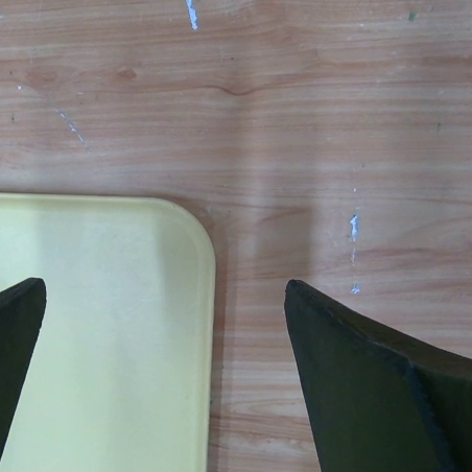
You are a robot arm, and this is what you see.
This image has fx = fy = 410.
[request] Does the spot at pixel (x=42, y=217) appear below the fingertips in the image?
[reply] no
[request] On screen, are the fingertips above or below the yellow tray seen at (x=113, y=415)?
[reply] above
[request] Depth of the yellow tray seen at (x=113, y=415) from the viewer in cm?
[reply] 23.8
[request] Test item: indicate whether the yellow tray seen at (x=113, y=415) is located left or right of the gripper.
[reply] left
